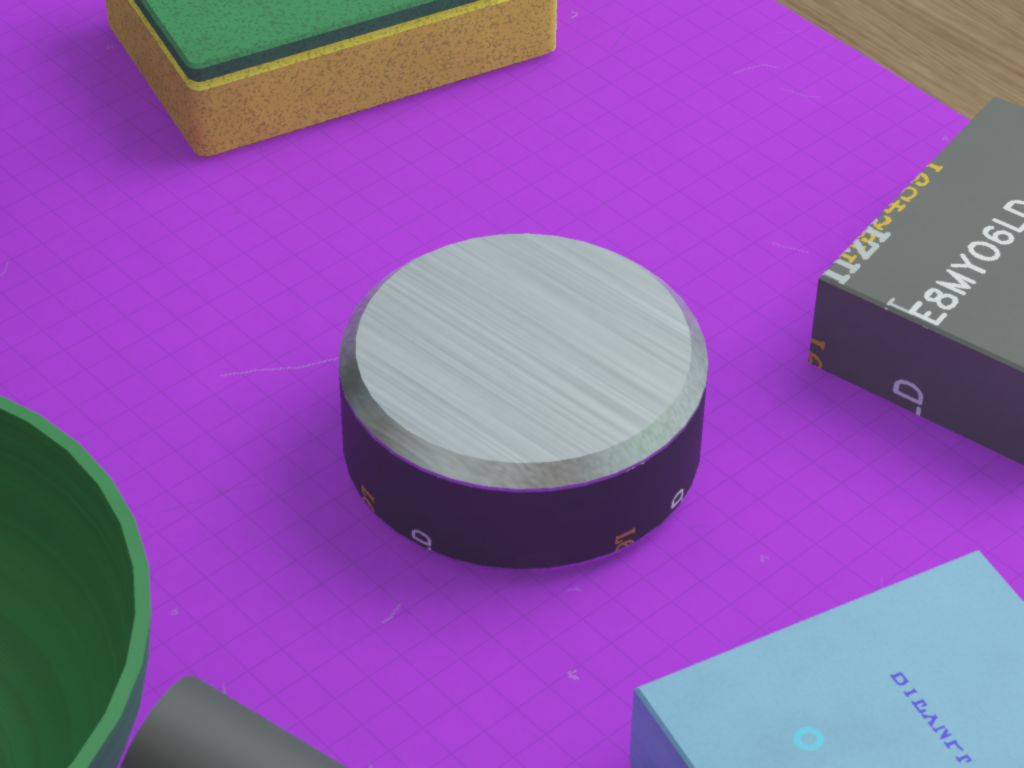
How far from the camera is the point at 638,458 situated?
21.81 inches

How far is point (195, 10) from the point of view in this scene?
2.207 feet

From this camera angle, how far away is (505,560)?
0.56 meters

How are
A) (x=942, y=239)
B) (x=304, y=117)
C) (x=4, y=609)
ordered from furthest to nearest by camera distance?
1. (x=304, y=117)
2. (x=942, y=239)
3. (x=4, y=609)

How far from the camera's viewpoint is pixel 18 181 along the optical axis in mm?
671

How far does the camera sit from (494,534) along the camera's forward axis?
558 mm

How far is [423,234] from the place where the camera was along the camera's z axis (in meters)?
0.66

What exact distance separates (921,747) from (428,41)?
0.27 m

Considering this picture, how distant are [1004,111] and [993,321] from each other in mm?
82

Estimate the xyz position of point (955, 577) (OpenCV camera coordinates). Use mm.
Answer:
(95, 41, 537)

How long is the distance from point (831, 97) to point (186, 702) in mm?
368

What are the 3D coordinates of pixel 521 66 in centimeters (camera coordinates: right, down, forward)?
(0.3, -9.0, 70.9)

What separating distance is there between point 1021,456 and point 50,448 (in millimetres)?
230

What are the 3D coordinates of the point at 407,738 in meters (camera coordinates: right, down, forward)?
(-0.022, 0.076, 0.537)

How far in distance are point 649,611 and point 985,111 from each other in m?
0.17

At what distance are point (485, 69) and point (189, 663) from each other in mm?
222

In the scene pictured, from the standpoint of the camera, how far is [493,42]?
698 millimetres

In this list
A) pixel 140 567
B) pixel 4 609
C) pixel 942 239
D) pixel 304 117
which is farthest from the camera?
pixel 304 117

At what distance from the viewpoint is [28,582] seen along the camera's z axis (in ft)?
1.75

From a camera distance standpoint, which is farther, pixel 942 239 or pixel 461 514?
pixel 942 239

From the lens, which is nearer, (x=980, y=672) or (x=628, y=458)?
(x=980, y=672)

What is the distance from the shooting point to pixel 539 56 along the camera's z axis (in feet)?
2.33

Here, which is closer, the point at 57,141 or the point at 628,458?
the point at 628,458
